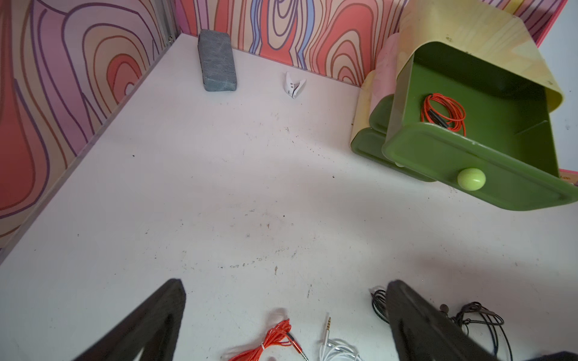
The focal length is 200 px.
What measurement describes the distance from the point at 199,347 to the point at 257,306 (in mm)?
77

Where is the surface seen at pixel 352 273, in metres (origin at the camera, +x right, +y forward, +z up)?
(0.098, 0.316, -0.142)

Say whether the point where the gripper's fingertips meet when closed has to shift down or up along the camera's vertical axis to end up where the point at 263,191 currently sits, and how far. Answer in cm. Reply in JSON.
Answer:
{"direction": "up", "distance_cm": 2.7}

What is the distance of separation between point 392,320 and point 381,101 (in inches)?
12.17

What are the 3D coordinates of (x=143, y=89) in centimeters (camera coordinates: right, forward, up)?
(-29.0, 39.9, 16.2)

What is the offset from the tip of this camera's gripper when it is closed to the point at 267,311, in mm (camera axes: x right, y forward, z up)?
(-30, 174, -118)

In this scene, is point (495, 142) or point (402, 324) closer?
point (402, 324)

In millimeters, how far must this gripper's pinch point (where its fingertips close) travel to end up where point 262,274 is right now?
214

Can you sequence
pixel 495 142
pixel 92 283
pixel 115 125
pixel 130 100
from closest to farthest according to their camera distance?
pixel 92 283
pixel 495 142
pixel 115 125
pixel 130 100

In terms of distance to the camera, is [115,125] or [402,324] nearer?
[402,324]

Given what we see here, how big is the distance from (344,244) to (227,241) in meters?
0.188

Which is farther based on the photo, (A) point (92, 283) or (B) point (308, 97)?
(B) point (308, 97)

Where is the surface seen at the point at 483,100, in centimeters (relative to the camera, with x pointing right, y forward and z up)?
(30.7, 32.0, 11.5)

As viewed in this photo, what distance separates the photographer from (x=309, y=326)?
0.272 meters

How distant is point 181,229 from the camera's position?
0.295 m

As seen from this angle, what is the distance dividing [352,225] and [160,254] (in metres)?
0.299

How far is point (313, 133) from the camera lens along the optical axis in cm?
43.9

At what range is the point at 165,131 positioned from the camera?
366mm

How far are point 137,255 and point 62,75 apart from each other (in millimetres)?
288

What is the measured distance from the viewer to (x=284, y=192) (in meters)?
0.358

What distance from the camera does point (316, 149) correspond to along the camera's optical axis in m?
0.421

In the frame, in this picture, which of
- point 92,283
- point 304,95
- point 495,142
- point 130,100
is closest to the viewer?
point 92,283

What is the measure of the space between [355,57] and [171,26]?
1.543ft

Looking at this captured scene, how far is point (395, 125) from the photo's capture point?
23.5 centimetres

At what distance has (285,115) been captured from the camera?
17.58 inches

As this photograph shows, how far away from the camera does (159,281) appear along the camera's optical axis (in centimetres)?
26.1

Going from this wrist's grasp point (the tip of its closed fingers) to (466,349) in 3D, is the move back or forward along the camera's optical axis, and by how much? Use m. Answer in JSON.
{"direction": "back", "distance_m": 0.036}
